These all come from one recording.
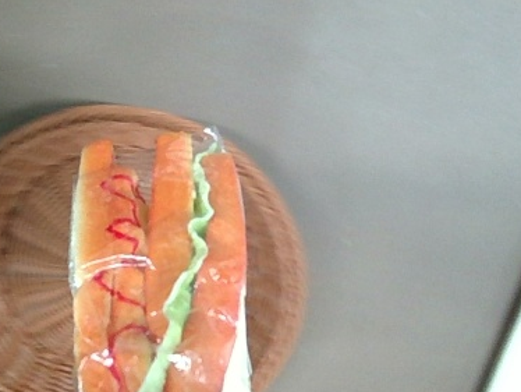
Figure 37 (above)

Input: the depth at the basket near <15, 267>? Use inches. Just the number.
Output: 17.6
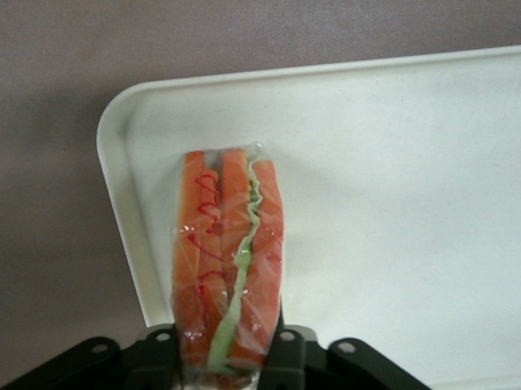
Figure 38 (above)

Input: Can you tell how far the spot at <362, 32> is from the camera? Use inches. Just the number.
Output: 7.1
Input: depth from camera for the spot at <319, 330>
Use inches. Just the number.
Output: 9.8
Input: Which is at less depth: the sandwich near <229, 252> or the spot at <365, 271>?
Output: sandwich near <229, 252>
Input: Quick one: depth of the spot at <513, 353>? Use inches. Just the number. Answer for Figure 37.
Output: 21.0
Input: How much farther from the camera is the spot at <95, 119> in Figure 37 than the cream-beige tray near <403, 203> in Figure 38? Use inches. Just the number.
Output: 6.6
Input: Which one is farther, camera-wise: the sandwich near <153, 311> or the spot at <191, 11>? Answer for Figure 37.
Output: spot at <191, 11>
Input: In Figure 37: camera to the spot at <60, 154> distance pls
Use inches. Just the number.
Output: 16.4
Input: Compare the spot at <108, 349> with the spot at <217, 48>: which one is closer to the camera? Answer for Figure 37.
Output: spot at <108, 349>
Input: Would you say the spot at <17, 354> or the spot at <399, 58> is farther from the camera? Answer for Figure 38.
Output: spot at <17, 354>
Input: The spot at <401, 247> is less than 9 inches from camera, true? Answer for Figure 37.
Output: No
